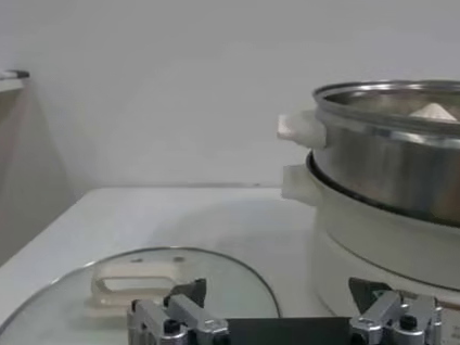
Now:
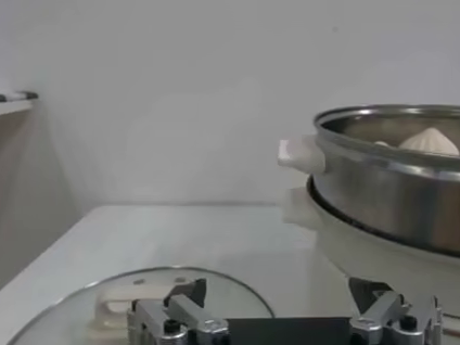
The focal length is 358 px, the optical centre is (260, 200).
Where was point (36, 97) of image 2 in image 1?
[27, 75]
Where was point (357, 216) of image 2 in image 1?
[358, 189]
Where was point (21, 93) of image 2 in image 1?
[12, 72]
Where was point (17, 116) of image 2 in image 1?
[9, 95]
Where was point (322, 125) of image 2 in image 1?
[322, 97]
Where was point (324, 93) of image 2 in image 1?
[324, 71]
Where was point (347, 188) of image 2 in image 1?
[348, 160]
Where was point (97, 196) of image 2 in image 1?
[93, 179]
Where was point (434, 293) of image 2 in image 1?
[436, 266]
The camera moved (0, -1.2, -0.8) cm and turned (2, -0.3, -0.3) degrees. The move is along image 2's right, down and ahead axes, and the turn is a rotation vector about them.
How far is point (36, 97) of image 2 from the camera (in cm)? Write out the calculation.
In image 1: (27, 75)
Lens distortion: small
With the camera's turn undone = (27, 75) rotated by (-2, 0.3, 0.3) degrees = (33, 88)
Parallax in y = 88 - 97 = -9 px, too small to triangulate
Depth by eye ≈ 66.3 cm
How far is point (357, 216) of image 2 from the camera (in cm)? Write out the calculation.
In image 1: (358, 189)
Lens distortion: small
With the camera's turn undone = (358, 189) rotated by (-2, 0.3, 0.3) degrees = (360, 202)
Parallax in y = 202 - 216 = -14 px
Pixels from centre = 202 - 200 = 2 px
Depth = (focal length · move down - pixels from centre · move ahead) / parallax = (358 · (-1.2) - 2 · (-0.8)) / (-14) = (-429.6 - (-1.6)) / (-14) = -428 / (-14) = 30.6 cm
